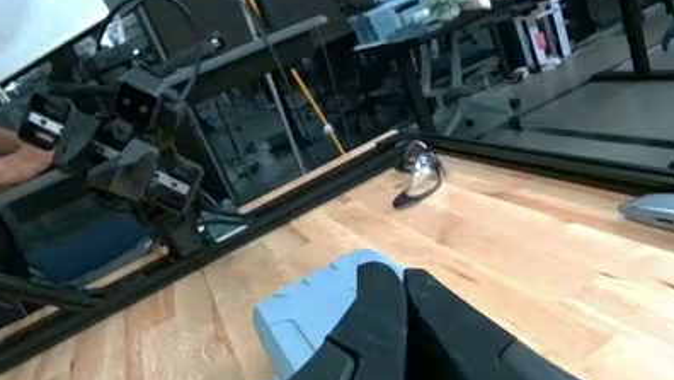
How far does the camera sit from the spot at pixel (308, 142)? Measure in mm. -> 3392 millimetres
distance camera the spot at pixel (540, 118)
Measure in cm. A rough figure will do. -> 316 centimetres
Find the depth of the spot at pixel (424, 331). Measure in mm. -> 81 millimetres
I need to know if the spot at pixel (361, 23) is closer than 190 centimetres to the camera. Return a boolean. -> false
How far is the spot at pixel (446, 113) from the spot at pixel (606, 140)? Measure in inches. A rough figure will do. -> 44 inches
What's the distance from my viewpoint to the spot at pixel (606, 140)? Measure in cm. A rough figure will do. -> 252 centimetres
